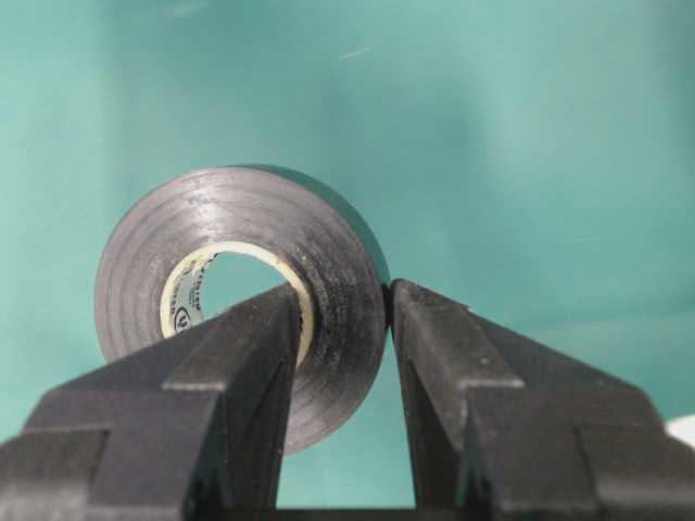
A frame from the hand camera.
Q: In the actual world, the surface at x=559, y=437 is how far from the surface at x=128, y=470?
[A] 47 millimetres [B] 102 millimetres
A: A
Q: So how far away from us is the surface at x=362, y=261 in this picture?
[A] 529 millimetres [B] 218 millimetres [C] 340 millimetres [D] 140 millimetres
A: D
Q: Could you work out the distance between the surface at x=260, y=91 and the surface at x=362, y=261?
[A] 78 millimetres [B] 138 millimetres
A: B
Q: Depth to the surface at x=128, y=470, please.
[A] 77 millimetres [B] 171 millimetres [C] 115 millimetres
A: A
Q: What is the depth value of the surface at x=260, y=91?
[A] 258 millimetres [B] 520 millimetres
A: A
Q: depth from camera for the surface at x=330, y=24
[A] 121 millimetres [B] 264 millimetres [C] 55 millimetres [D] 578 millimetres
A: B
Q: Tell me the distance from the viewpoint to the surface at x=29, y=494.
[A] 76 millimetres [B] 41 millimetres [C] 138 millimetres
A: A
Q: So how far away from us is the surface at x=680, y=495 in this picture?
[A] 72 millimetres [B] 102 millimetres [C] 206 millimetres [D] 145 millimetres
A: A
